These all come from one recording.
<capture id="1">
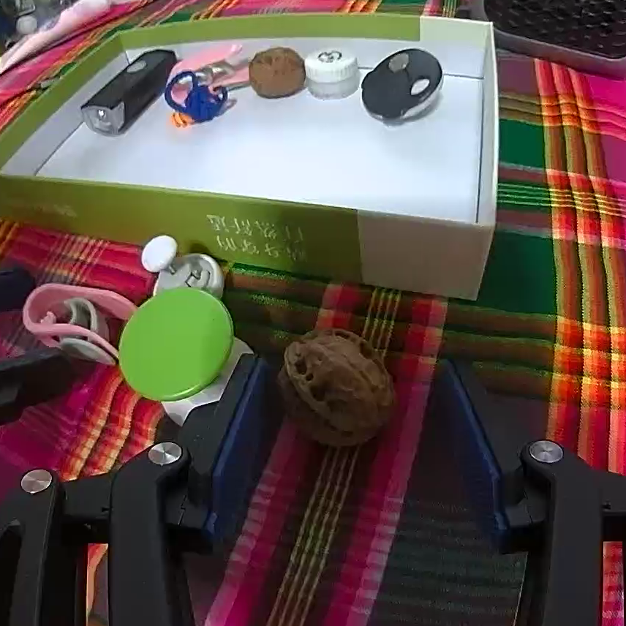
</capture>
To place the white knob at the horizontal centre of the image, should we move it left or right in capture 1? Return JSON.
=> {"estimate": "right"}
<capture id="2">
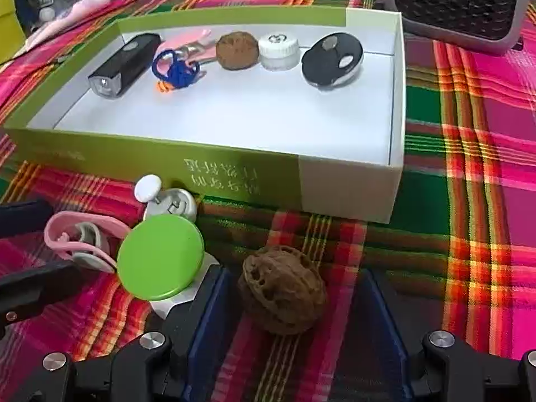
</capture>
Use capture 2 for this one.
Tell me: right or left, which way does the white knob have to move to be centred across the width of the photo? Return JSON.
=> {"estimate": "right"}
